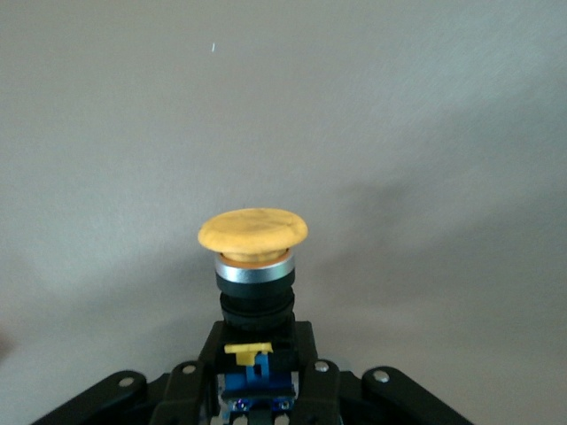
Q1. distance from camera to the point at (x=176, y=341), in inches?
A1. 10.0 inches

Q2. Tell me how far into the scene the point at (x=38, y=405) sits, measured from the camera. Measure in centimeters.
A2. 27.9 centimeters

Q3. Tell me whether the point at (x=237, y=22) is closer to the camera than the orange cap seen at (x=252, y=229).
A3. no

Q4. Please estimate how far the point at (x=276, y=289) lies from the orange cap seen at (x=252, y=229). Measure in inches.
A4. 0.9 inches

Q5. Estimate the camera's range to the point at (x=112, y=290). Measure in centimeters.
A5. 25.6 centimeters

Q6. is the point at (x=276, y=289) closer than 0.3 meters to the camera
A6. yes

